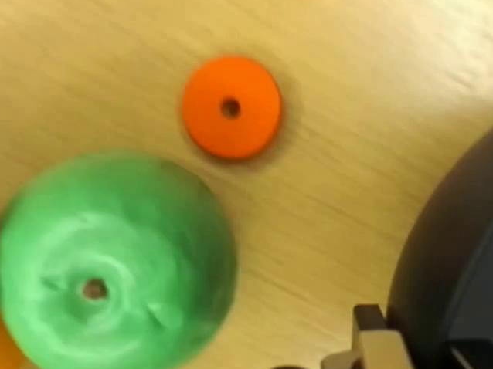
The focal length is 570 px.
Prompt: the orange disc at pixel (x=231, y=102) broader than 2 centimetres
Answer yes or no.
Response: yes

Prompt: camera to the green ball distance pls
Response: 15.8 centimetres

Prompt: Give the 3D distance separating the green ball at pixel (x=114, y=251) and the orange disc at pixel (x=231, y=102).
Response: 8.3 centimetres

